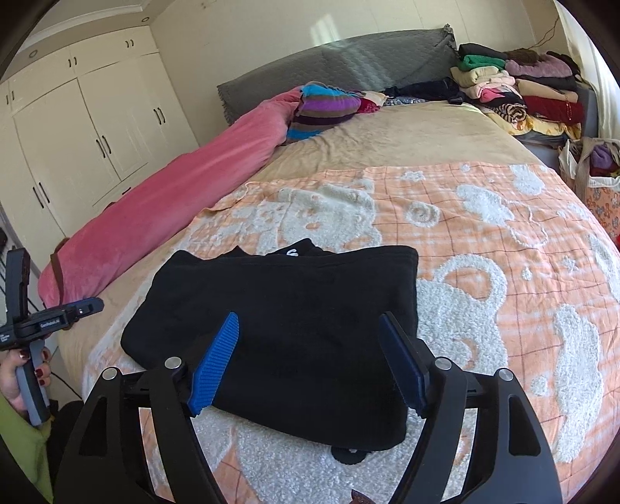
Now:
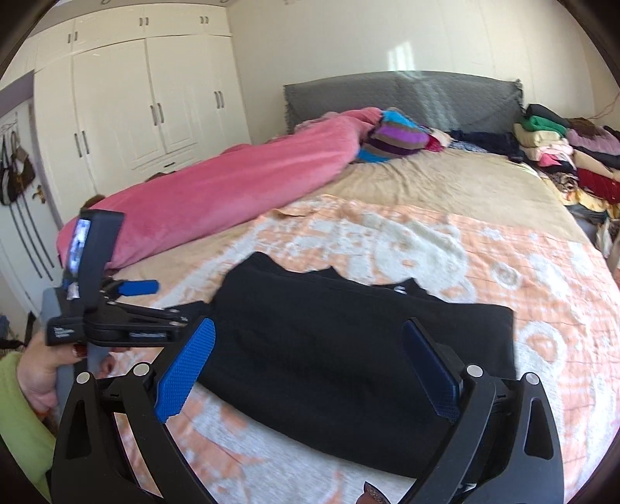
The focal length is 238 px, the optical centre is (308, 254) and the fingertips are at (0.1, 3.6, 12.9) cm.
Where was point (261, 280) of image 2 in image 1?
[181, 274]
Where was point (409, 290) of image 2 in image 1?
[301, 250]
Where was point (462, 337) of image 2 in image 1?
[342, 285]
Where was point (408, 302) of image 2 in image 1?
[300, 264]
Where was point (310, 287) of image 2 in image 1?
[216, 269]
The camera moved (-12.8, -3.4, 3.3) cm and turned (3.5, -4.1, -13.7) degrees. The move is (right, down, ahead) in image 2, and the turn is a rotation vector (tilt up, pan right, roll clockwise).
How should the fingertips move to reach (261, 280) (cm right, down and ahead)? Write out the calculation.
Same point in image 1: (181, 274)
Lens distortion: too large to triangulate
Depth by eye ≈ 34.0 cm
Right of the camera = (x − centre x) × depth ÷ focal length = (261 − 308) × 34.0 ÷ 238 = -6.7 cm
Down from the camera = (y − centre y) × depth ÷ focal length = (280 − 254) × 34.0 ÷ 238 = 3.7 cm
Offset = (right, down, depth) − fingertips = (-6.7, 3.7, 34.0) − (0.1, 3.6, 12.9) = (-6.8, 0.1, 21.1) cm
Between the fingers? no
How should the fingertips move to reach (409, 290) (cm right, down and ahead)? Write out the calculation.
Same point in image 1: (301, 250)
Lens distortion: too large to triangulate
Depth by eye ≈ 31.0 cm
Right of the camera ≈ 14.2 cm
Down from the camera ≈ 5.0 cm
Offset = (right, down, depth) − fingertips = (14.2, 5.0, 31.0) − (0.1, 3.6, 12.9) = (14.1, 1.4, 18.1) cm
Between the fingers? no
